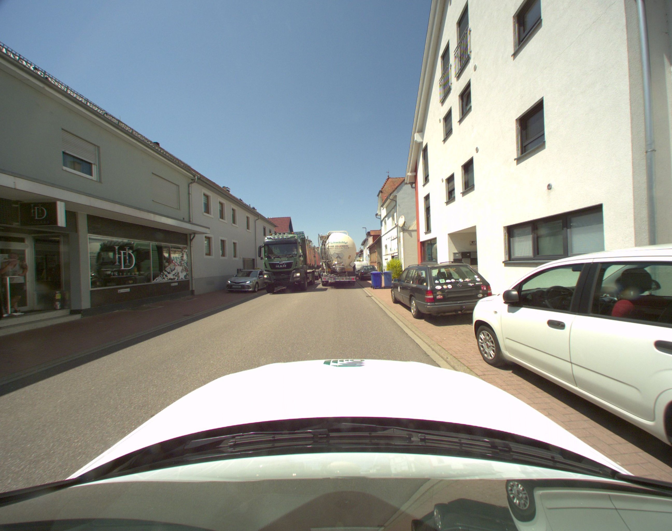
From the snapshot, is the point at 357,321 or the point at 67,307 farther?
the point at 67,307

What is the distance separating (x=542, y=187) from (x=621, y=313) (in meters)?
5.40

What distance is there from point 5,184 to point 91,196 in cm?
337

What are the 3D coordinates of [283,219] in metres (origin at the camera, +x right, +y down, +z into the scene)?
(-9.53, -7.33, 41.87)

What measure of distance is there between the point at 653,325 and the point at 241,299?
1376 centimetres

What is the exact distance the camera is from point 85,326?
23.7 ft

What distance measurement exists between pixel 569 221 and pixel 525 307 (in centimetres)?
446

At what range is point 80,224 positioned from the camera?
8.11 m

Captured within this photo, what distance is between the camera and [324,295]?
506 inches

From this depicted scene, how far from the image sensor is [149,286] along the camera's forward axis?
11015 millimetres

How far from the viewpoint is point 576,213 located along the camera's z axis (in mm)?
5528

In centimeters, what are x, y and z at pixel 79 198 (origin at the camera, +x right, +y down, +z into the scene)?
(-741, -183, 714)

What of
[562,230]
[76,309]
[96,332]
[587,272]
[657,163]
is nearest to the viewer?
[587,272]

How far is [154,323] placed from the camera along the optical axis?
7.62 m

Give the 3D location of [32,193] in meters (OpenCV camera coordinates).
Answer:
(-7.38, -1.67, 6.01)

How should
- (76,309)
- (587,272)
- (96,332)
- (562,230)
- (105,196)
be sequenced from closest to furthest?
(587,272), (562,230), (96,332), (76,309), (105,196)

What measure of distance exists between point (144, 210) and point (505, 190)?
12.6 metres

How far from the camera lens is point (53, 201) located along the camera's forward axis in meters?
6.70

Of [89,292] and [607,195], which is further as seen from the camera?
[89,292]

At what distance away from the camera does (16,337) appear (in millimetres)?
6071

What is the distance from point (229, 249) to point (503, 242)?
17.6 meters

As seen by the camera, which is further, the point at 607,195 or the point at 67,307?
the point at 67,307

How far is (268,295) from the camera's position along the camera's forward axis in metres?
14.4
